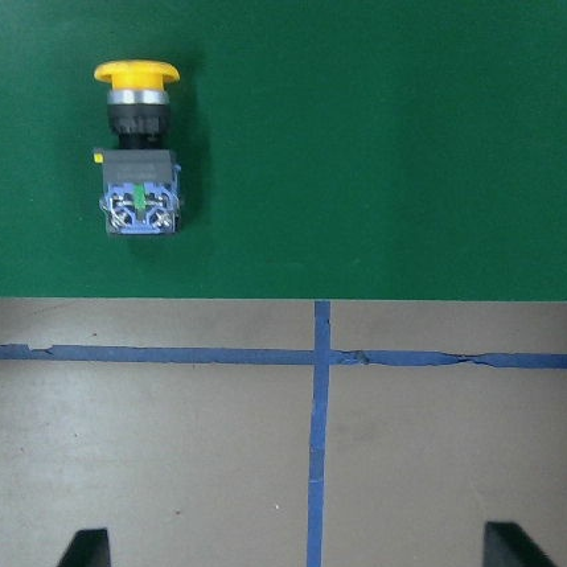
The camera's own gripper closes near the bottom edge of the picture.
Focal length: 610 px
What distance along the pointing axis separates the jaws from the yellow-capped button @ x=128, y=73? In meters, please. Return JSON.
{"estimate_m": 0.137}
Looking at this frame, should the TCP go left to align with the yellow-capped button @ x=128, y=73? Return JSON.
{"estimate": true}
